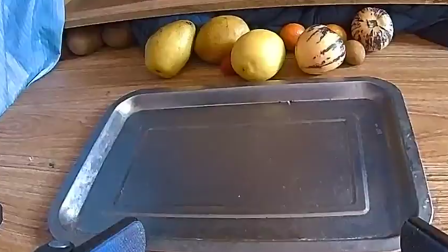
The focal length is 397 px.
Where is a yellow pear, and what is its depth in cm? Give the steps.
Location: (169, 48)
Edge pixels: (155, 74), (183, 19)
Size in the image = sqrt((183 - 155)**2 + (74 - 19)**2) = 62 px
Actual size ~ 7.1 cm
Distance from the camera = focal length * actual size / size in the image = 397 * 7.1 / 62 = 45.5 cm
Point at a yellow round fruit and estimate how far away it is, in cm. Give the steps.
Location: (258, 55)
Edge pixels: (230, 55), (285, 55)
Size in the image = 285 - 230 = 55 px
Actual size ~ 5.8 cm
Distance from the camera = focal length * actual size / size in the image = 397 * 5.8 / 55 = 41.9 cm
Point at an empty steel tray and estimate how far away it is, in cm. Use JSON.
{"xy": [82, 178], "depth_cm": 33.1}
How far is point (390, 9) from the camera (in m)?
0.446
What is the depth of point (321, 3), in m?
0.439
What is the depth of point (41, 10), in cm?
47.9
